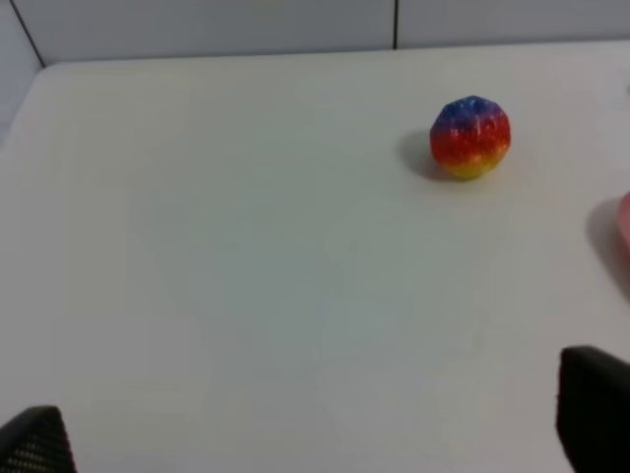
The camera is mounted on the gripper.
Find the real distance, not the image one, between the spot at (211, 242) and the ball located at (472, 136).
A) 13.1 centimeters
B) 6.9 centimeters
C) 24.8 centimeters
C
From the camera, how far is the spot at (404, 244)?
A) 11.9 centimeters
B) 24.7 centimeters
C) 51.4 centimeters
C
Now determine: the ball located at (472, 136) or the spot at (224, 434), which is farther from the camera?
A) the ball located at (472, 136)
B) the spot at (224, 434)
A
Distance between the spot at (576, 47) and the spot at (551, 408) please
A) 85.4 centimeters
B) 48.4 centimeters
B
How much further away from here is the spot at (576, 47) than the spot at (551, 408)?
A) 30.9 centimeters
B) 52.7 centimeters
A
